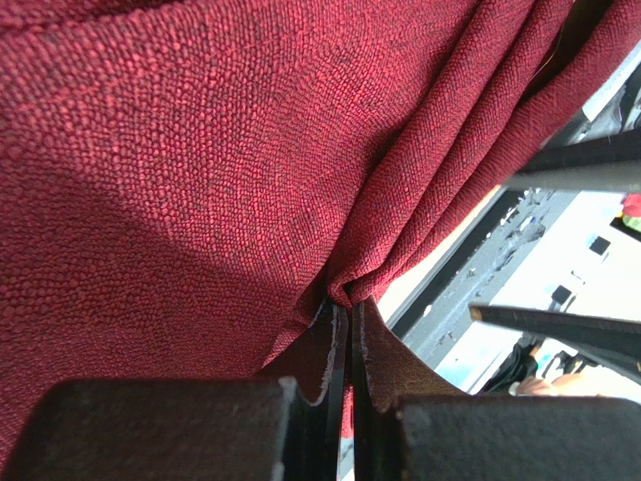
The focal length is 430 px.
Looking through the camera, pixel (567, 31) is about 4.8 inches away.
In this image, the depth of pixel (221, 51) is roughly 2.6 inches.
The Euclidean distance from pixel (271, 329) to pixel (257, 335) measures 0.2 inches.
